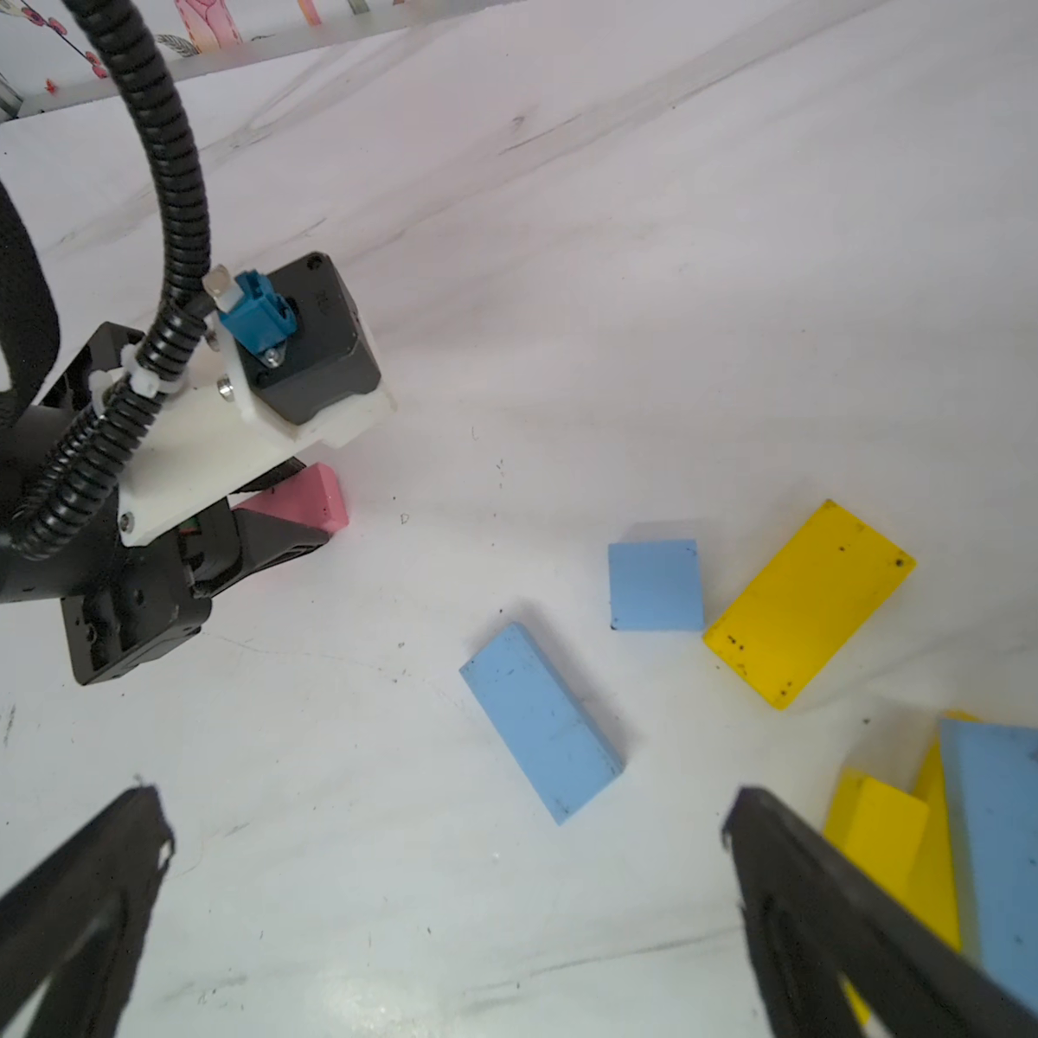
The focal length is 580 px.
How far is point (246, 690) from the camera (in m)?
0.275
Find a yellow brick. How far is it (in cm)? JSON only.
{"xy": [806, 601], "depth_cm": 18.7}
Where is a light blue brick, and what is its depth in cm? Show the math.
Location: (541, 720)
Edges: (505, 743), (576, 694)
Apparent size = √((576 - 505)² + (743 - 694)²) = 86 px
Real size ≈ 3.1 cm
Depth = focal length × real size / apparent size = 580 × 3.1 / 86 = 20.9 cm
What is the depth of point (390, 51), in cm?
35.4
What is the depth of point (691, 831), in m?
0.196
